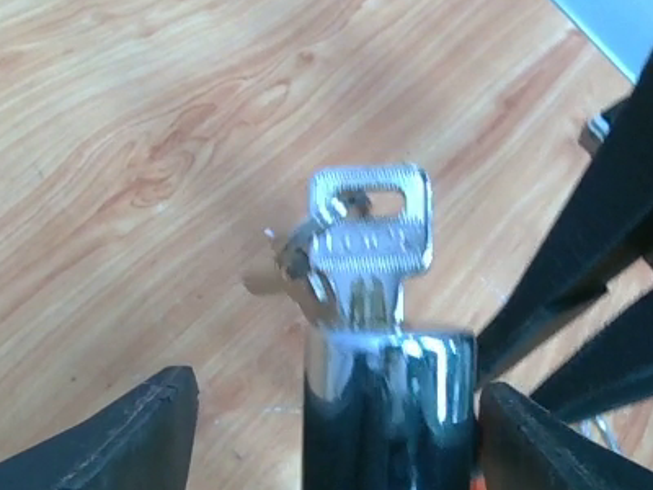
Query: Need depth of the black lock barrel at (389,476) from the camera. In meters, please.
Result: Close to 0.109 m.
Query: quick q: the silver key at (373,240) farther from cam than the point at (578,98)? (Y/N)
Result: N.
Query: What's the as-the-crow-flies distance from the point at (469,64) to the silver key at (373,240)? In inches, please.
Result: Estimated: 17.1 in.
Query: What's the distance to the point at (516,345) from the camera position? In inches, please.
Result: The depth is 5.9 in.
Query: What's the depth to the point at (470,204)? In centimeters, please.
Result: 45.1 cm or so.
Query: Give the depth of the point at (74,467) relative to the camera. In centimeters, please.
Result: That's 9.0 cm.
